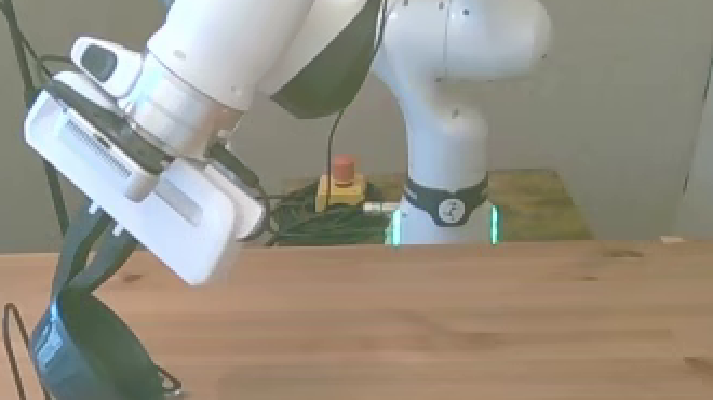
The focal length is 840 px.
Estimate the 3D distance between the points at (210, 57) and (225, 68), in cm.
1.3
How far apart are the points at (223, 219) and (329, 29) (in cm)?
18.5
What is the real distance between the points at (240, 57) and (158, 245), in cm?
15.3
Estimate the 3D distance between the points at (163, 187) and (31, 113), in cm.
12.7
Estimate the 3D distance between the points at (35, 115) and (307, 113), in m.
0.217
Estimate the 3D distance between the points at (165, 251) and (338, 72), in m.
0.202
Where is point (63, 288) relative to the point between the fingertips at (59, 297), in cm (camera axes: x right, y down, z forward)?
0.8, -0.7, -1.6
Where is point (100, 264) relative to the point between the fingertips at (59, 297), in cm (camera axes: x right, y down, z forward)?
4.0, -2.6, -2.1
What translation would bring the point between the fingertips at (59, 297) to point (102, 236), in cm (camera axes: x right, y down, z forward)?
4.5, -4.7, -3.5
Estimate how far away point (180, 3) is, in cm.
58.5
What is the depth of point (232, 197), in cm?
61.7
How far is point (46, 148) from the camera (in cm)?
66.4
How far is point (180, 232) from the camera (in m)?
0.632
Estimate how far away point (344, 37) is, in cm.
67.9
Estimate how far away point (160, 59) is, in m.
0.591
